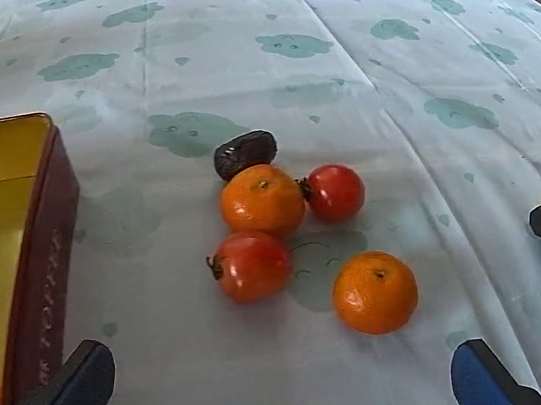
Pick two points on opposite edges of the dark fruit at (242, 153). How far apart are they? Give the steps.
Physical size: about 3.5 cm
Edges: (214, 166), (275, 140)
Apparent size = sqrt((275 - 214)^2 + (166 - 140)^2) = 66 px
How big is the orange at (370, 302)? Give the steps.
Physical size: about 3.6 cm
Edges: (357, 330), (393, 256)
Apparent size = sqrt((393 - 357)^2 + (330 - 256)^2) = 82 px
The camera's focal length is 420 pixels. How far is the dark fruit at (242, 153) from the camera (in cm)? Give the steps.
Depth = focal length * physical size / apparent size = 420 * 3.5 / 66 = 22.3 cm
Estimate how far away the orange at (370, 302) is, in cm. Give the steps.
Depth = focal length * physical size / apparent size = 420 * 3.6 / 82 = 18.4 cm
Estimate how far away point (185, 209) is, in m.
0.223
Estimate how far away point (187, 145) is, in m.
0.254
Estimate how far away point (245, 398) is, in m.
0.165
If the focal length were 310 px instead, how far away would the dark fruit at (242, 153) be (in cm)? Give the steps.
Depth = focal length * physical size / apparent size = 310 * 3.5 / 66 = 16.4 cm
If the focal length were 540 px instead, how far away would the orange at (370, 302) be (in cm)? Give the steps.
Depth = focal length * physical size / apparent size = 540 * 3.6 / 82 = 23.7 cm
